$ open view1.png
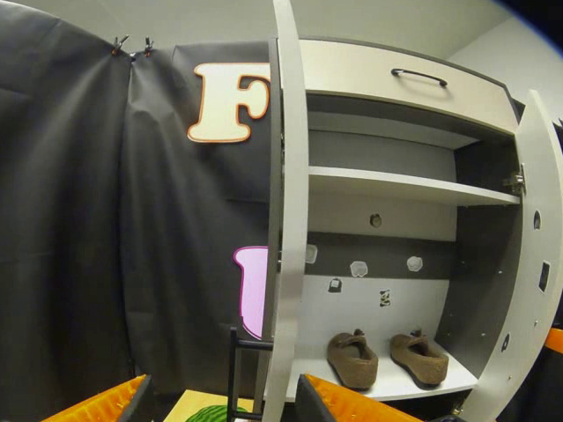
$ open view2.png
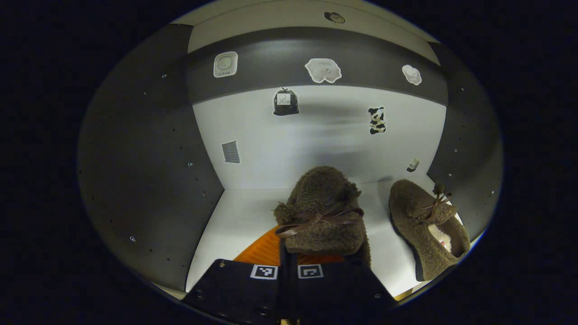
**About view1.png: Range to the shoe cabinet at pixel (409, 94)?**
about 42.3 centimeters

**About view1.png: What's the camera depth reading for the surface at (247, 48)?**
about 73.9 centimeters

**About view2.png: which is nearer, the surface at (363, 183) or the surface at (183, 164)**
the surface at (183, 164)

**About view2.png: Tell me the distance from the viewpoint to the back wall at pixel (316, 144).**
about 21.2 centimeters

